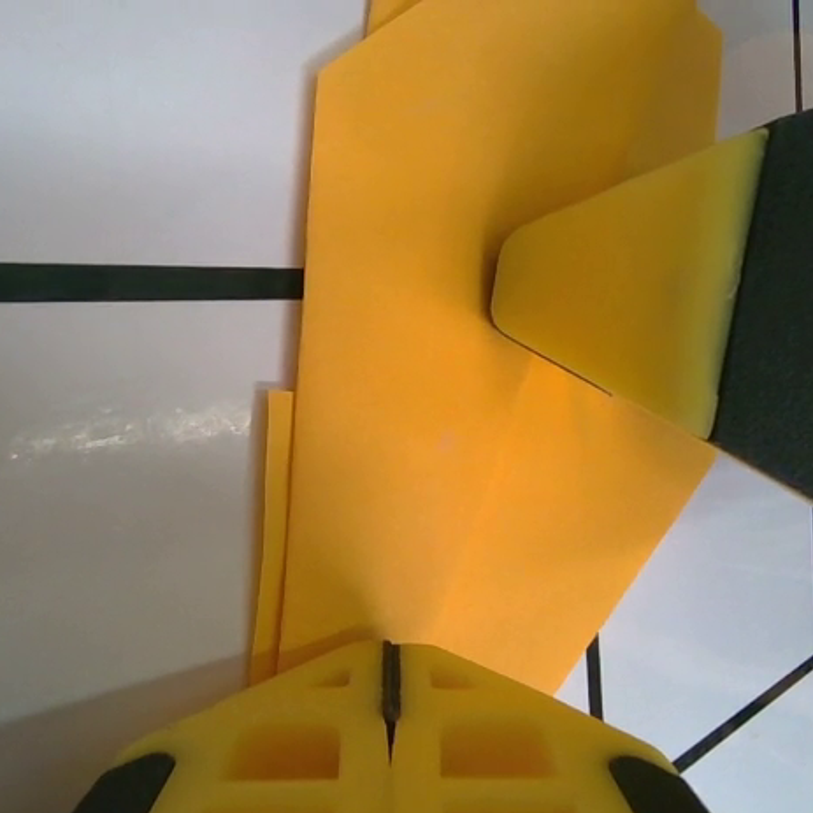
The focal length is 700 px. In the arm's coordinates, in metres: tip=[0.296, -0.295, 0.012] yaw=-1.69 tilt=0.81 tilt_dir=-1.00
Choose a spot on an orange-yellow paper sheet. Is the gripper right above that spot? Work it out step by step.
Orange-yellow paper sheet: at (483, 501)
Where the gripper would land: (372, 670)
Offset right in the picture ≈ 0.020 m
Offset up in the picture ≈ 0.023 m
Picture right, in the arm's axes = (cos(yaw), sin(yaw)) = (cos(-1.69), sin(-1.69)) = (-0.119, -0.993)
Picture up, in the arm's axes = (-sin(yaw), cos(yaw)) = (0.993, -0.119)
Move = offset right × picture right + offset up × picture up = 0.020 × (-0.119, -0.993) + 0.023 × (0.993, -0.119) = (0.020, -0.023) m
Goal = tip + move = (0.296, -0.295) + (0.020, -0.023) = (0.316, -0.318) m
Length of the move = √(0.020² + (-0.023)²) = 0.030 m
Lined up (within 0.02 m)? 0.030 ≥ 0.02, so no
